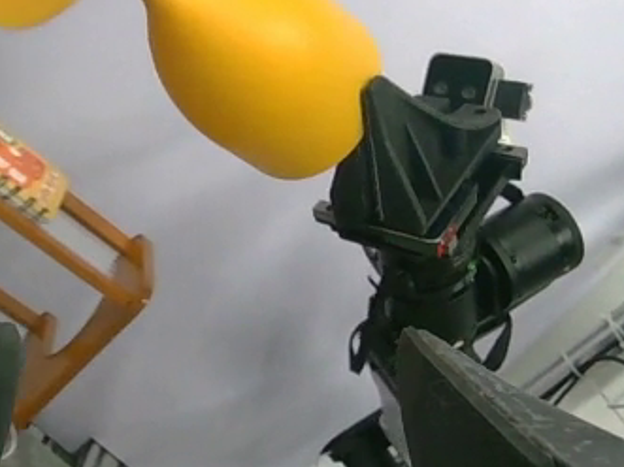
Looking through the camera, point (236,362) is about 86.7 centimetres away.
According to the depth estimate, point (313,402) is 89.2 centimetres from the camera.
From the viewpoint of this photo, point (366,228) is 38.2 centimetres away.
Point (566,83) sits 85.7 centimetres from the camera.
